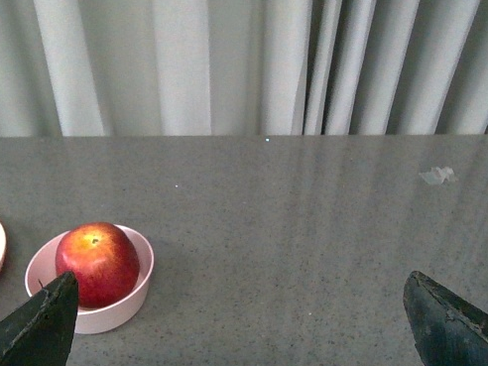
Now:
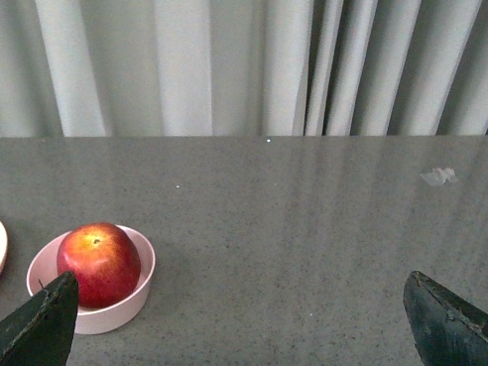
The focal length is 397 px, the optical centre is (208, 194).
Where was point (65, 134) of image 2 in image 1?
[64, 134]
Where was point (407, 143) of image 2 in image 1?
[406, 142]
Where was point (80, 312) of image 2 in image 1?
[80, 312]
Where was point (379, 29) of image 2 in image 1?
[378, 28]
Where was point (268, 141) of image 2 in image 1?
[267, 140]
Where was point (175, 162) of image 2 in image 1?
[173, 161]
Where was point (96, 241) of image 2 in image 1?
[95, 241]
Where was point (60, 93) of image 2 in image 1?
[58, 93]
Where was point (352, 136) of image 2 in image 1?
[351, 135]
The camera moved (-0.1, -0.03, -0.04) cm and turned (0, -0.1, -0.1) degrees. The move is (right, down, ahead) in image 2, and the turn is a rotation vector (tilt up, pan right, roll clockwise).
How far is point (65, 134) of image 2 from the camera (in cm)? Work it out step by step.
Match in image 1: (64, 134)
Lens distortion: small
Corrected for the turn = (64, 134) rotated by (0, 0.1, 0.1) degrees = (65, 134)
Shift in x = 65 - 65 = 0 px, too small to triangulate
Depth ≈ 72.9 cm
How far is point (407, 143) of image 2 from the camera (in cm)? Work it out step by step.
Match in image 1: (406, 142)
Lens distortion: small
Corrected for the turn = (406, 142) rotated by (0, 0.1, 0.1) degrees = (407, 142)
Shift in y = 142 - 143 = -1 px, too small to triangulate
Depth ≈ 70.7 cm
